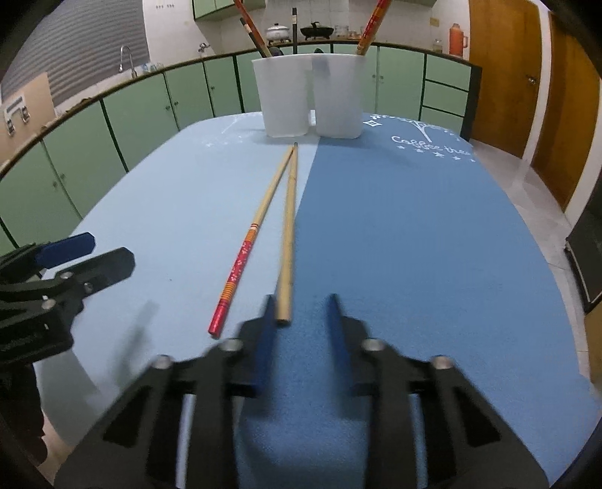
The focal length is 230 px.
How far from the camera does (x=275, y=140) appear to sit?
0.298 meters

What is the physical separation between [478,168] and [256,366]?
34.4cm

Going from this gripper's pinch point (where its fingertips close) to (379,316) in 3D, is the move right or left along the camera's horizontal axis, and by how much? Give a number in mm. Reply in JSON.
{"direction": "right", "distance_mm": 42}

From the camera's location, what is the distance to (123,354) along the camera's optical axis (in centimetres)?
10.4

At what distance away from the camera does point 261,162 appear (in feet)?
0.830

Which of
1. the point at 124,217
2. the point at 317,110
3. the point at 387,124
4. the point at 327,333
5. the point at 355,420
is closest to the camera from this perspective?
the point at 355,420

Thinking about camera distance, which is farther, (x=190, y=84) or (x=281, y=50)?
(x=281, y=50)

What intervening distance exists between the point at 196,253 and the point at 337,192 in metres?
0.129

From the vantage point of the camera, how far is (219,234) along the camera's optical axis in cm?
17.4

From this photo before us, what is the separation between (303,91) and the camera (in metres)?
0.254

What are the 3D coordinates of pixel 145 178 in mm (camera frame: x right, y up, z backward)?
(-229, 98, -271)

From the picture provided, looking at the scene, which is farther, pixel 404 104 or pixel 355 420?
pixel 404 104

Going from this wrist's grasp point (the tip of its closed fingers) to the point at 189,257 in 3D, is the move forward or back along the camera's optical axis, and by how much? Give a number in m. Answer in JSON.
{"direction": "forward", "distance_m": 0.029}

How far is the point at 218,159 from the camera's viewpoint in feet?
0.901

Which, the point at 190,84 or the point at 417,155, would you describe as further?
the point at 190,84

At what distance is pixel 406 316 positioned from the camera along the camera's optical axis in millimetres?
117

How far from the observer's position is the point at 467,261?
0.139 meters

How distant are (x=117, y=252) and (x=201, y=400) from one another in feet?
0.317

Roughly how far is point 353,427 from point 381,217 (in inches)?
5.84

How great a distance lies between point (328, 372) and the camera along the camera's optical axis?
0.100 metres

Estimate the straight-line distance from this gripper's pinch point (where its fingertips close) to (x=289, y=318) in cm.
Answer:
1.1

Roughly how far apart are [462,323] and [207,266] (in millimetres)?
171

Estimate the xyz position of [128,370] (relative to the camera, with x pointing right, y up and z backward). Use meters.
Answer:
(-0.107, -0.078, -0.097)

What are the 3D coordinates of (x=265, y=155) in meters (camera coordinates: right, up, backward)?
(-0.044, 0.110, -0.266)

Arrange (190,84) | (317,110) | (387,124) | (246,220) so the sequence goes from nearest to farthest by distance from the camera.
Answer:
(246,220), (317,110), (387,124), (190,84)

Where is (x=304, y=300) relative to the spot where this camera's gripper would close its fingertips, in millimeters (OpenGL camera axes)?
(1, 5, -1)

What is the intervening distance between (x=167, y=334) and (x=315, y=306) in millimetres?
93
